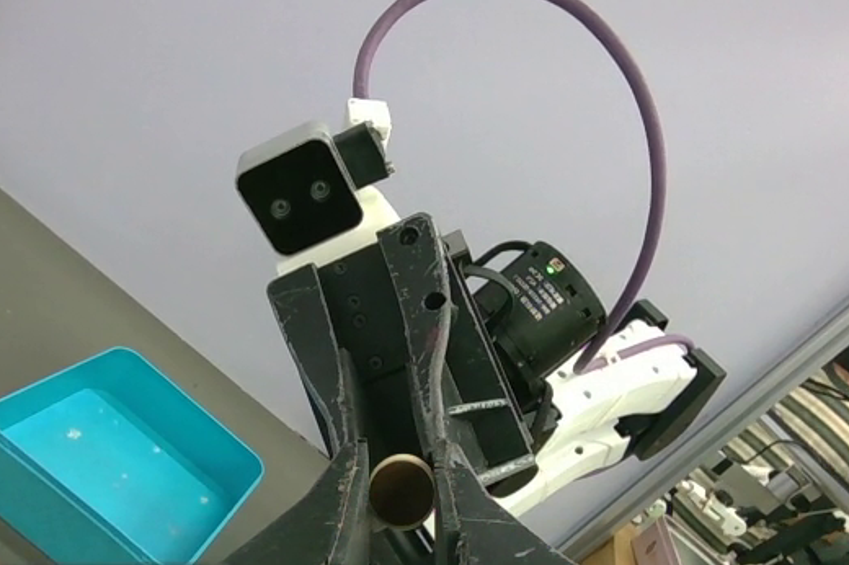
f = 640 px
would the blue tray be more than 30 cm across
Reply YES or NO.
NO

